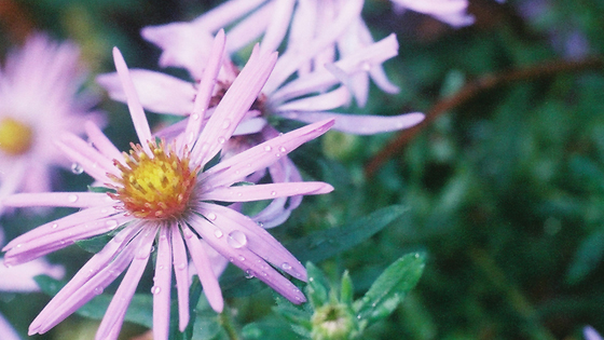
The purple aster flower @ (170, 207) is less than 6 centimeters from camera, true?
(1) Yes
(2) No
2
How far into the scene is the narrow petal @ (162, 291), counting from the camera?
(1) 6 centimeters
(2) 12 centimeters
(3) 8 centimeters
2
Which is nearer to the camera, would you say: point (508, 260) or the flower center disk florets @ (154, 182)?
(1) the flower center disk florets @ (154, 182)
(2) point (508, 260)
1
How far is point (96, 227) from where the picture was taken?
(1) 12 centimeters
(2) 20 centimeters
1
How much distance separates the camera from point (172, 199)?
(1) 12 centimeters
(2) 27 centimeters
1
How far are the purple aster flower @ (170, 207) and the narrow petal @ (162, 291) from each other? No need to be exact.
1 centimeter.
